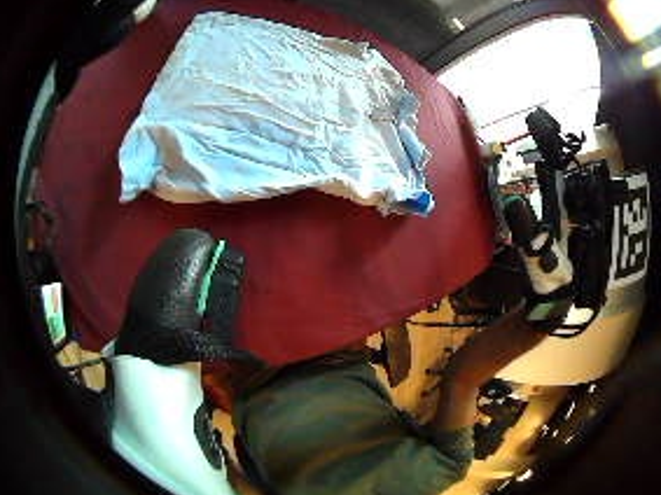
<question>distance from camera to the spot at x=279, y=82, in inches? Answer in a sentence.</question>
<answer>The spot at x=279, y=82 is at a depth of 7.0 in.</answer>
<question>Give me the range from the camera to the spot at x=428, y=239. [inches] Answer in a sentence.</question>
<answer>The distance between the lens and the spot at x=428, y=239 is 12.8 in.</answer>
<question>closest to cam between the spot at x=251, y=297 and the spot at x=456, y=204? Answer in a sentence.</question>
<answer>Looking at the spot at x=251, y=297 and the spot at x=456, y=204, what sits nearer the lens is the spot at x=251, y=297.</answer>
<question>Please tell me whether the spot at x=281, y=227 or the spot at x=407, y=239 is farther from the camera. Answer in a sentence.</question>
<answer>In terms of distance to the camera, between the spot at x=281, y=227 and the spot at x=407, y=239 the larger belongs to the spot at x=407, y=239.</answer>
<question>Find the depth of the spot at x=248, y=330. [inches] Answer in a sentence.</question>
<answer>The camera sees the spot at x=248, y=330 at a depth of 7.8 in.</answer>
<question>Could you work out the distance between the spot at x=248, y=330 and the spot at x=456, y=204, in inches? Answer in a sentence.</question>
<answer>The distance of the spot at x=248, y=330 from the spot at x=456, y=204 is about 19.5 in.</answer>
<question>Estimate, in the real 3D scene, the distance from the spot at x=281, y=227 to the spot at x=407, y=239. [inches] Answer in a sentence.</question>
<answer>The spot at x=407, y=239 lies at a distance from the spot at x=281, y=227 of about 8.3 in.</answer>
